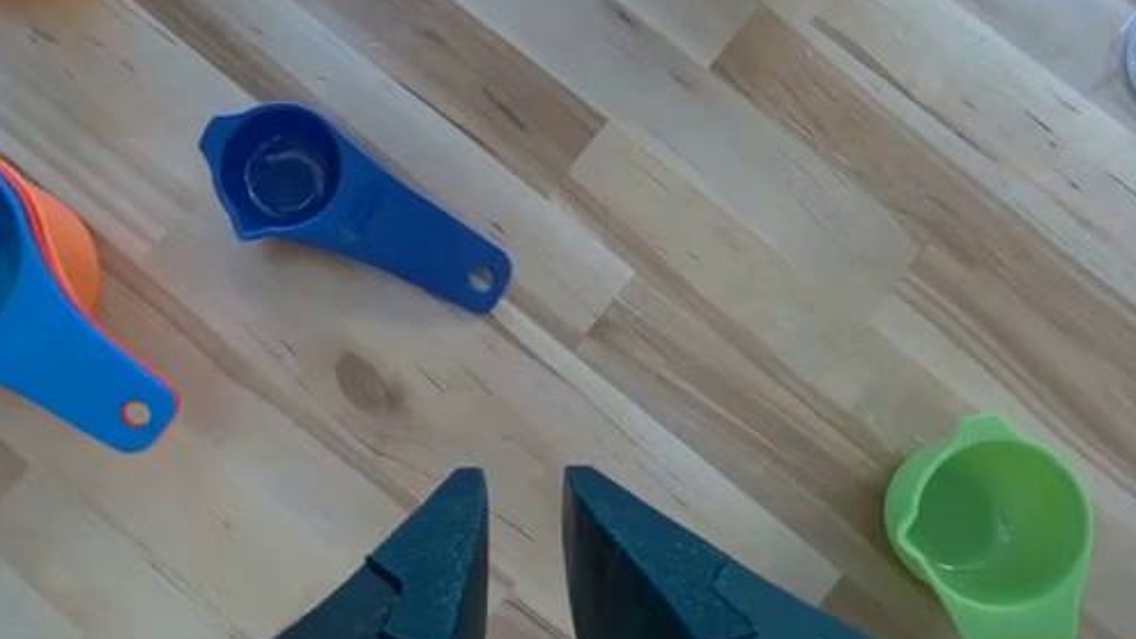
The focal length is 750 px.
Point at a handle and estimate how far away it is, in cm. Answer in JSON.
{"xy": [44, 355], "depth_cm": 26.1}
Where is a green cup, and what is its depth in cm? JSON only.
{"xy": [989, 518], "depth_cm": 30.0}
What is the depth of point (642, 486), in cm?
30.9
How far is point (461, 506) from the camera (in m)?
0.089
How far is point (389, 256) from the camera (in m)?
0.300
